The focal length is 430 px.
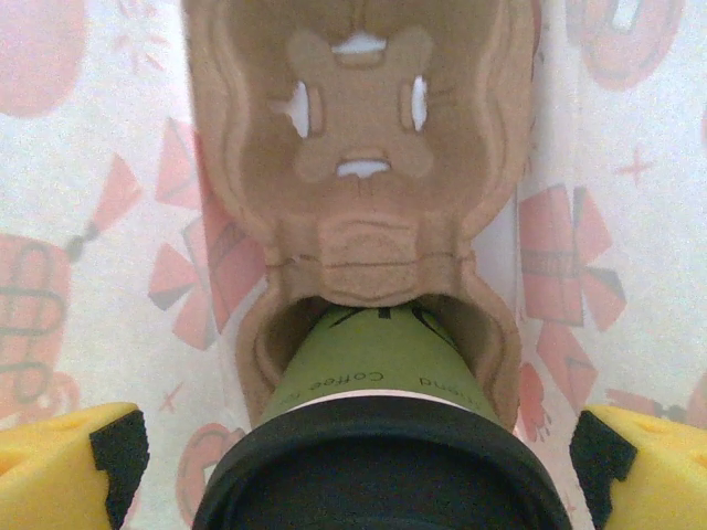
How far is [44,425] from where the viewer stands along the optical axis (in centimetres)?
7.8

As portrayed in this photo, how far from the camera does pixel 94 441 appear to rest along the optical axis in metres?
0.076

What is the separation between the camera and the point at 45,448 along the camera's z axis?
0.228ft

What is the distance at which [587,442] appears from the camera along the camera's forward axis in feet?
0.287

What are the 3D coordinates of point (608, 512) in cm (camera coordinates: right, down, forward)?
(4.8, 4.8, 8.1)

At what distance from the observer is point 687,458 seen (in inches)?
2.63

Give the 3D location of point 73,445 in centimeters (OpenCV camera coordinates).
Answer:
(-4.8, 3.1, 7.1)

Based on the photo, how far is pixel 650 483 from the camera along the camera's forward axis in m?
0.070

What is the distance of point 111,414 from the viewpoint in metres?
0.082

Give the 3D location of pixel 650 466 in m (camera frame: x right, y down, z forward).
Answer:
(0.048, 0.033, 0.070)

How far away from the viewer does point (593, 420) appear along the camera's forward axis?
8.5cm

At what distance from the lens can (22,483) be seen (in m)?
0.061
